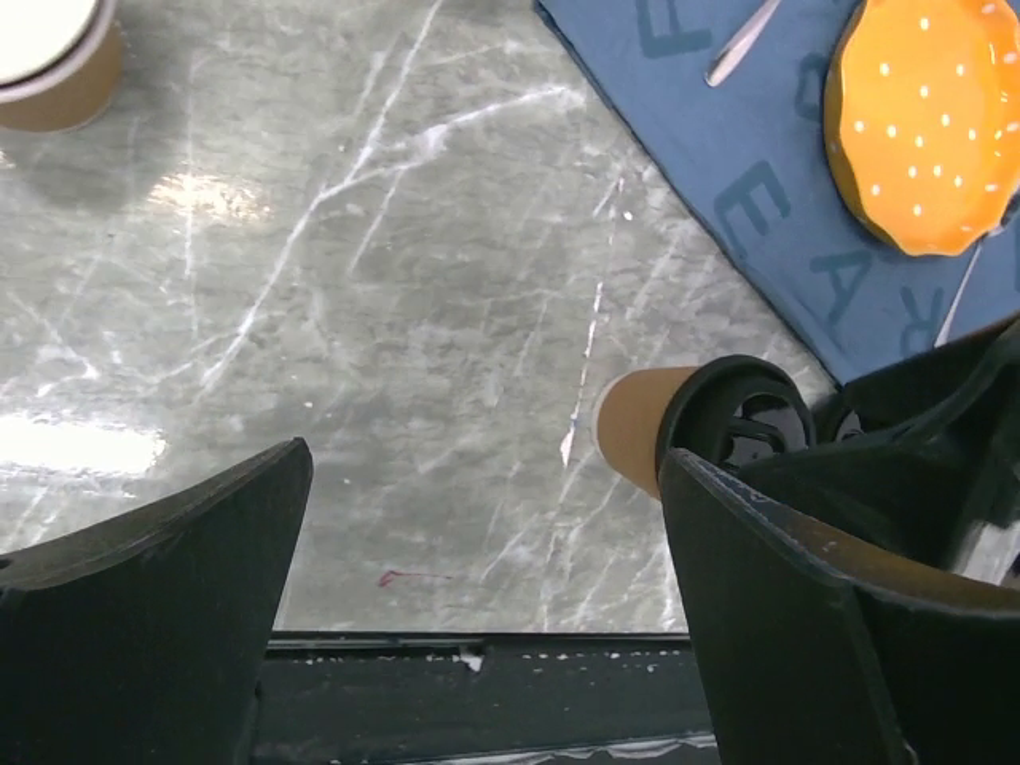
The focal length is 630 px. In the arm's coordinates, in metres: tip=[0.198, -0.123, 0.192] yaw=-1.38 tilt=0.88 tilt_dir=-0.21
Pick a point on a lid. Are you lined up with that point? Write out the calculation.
Lid: pixel (40, 31)
Going straight down, the gripper lands at: (345, 389)
Error right in the picture ~ -0.101 m
Error up in the picture ~ 0.112 m
Picture right, in the arm's axes = (cos(yaw), sin(yaw)) = (cos(-1.38), sin(-1.38)) = (0.190, -0.982)
Picture up, in the arm's axes = (-sin(yaw), cos(yaw)) = (0.982, 0.190)
Move = error right * picture right + error up * picture up = -0.101 * (0.190, -0.982) + 0.112 * (0.982, 0.190) = (0.091, 0.120) m
Target = tip + move = (0.198, -0.123) + (0.091, 0.120) = (0.289, -0.003) m
Length of the move = sqrt(0.091**2 + 0.120**2) = 0.151 m
Lined up (within 0.02 m)? 0.151 >= 0.02, so no
